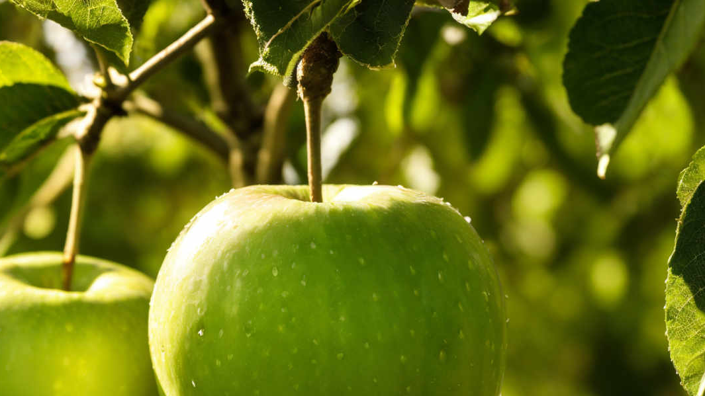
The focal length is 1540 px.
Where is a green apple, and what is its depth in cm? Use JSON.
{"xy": [327, 340], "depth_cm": 35.0}
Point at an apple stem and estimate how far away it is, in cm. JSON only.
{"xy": [314, 102], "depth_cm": 35.3}
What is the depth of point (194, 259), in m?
0.357
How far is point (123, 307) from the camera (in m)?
0.408
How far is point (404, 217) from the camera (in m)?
0.358
